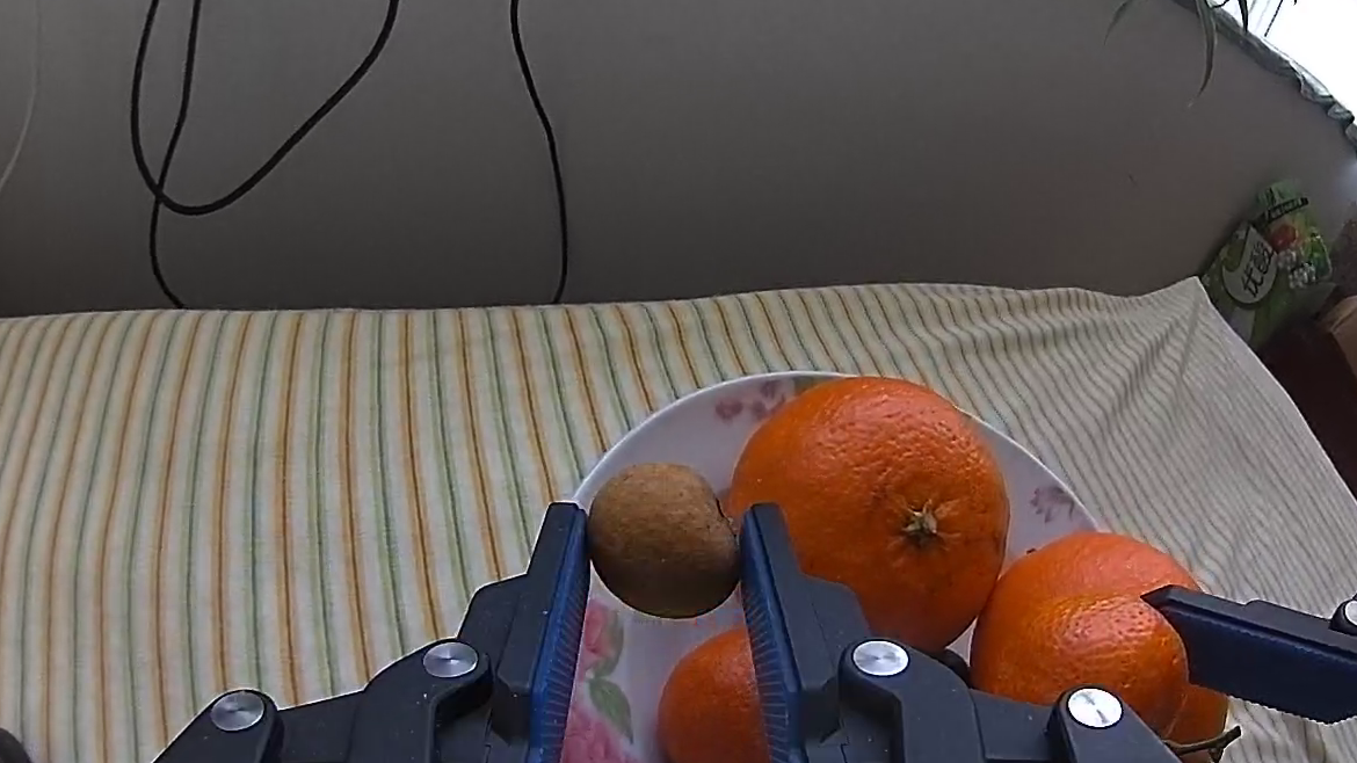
Query: Where is the striped bedcover @ (x=216, y=499) relative to the large orange @ (x=877, y=504) in the image, left or right?
Result: left
Query: Is the small brown round fruit @ (x=665, y=539) positioned on the right or on the left of the striped bedcover @ (x=216, y=499), as seen in the image?
Result: right
Query: Moving the small brown round fruit @ (x=665, y=539) so it sits at the striped bedcover @ (x=216, y=499): farther from the camera, or closer to the camera?
Result: farther
